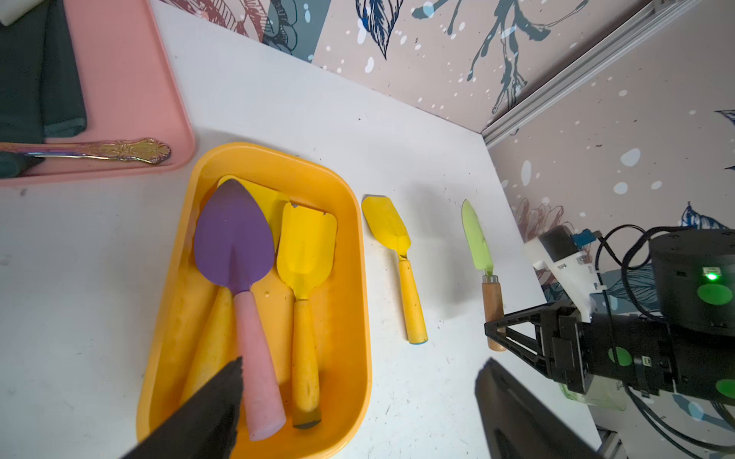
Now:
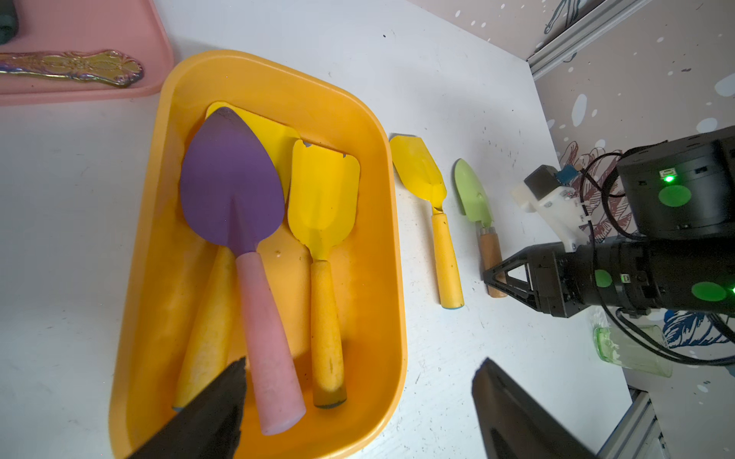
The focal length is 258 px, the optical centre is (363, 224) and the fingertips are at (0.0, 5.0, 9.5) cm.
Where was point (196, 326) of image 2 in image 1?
[198, 353]
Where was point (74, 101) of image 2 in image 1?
[118, 176]
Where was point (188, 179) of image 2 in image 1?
[200, 235]
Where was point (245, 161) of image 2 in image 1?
[245, 220]
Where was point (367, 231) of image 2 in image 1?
[341, 275]
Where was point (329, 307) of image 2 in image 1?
[308, 339]
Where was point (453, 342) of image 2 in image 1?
[421, 376]
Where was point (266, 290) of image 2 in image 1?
[257, 322]
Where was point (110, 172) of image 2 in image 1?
[138, 229]
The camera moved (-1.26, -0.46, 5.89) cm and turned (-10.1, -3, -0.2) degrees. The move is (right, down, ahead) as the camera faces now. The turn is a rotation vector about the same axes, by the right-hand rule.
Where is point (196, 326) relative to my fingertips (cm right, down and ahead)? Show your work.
In image 1: (198, 353)
Lens distortion: small
Corrected for the turn = (198, 353) rotated by (10.1, 3, 0.2) degrees = (226, 297)
Parallax in x = 226 - 196 = 30 px
Pixels from centre = 226 - 363 = -137 px
Depth = (focal length × move right - pixels from centre × move ahead) / parallax = (258 × (-1.26) - (-137) × 5.89) / 30 = (-325.08 - (-806.93)) / 30 = 481.85 / 30 = 16.1 cm
Right of the camera ≈ -10.4 cm
Down from the camera ≈ 6.0 cm
Offset = (right, down, depth) - fingertips = (-10.4, 6.0, 16.1) - (0.0, 5.0, 9.5) = (-10.4, 1.0, 6.6) cm
Between the fingers? no
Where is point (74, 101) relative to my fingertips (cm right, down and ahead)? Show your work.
In image 1: (118, 176)
Lens distortion: small
Corrected for the turn = (118, 176) rotated by (10.1, 3, 0.2) degrees = (132, 130)
Parallax in x = 132 - 74 = 58 px
Pixels from centre = 132 - 363 = -231 px
Depth = (focal length × move right - pixels from centre × move ahead) / parallax = (258 × (-1.26) - (-231) × 5.89) / 58 = (-325.08 - (-1360.59)) / 58 = 1035.51 / 58 = 17.9 cm
Right of the camera ≈ -20.1 cm
Down from the camera ≈ -8.0 cm
Offset = (right, down, depth) - fingertips = (-20.1, -8.0, 17.9) - (0.0, 5.0, 9.5) = (-20.1, -13.0, 8.4) cm
Between the fingers? no
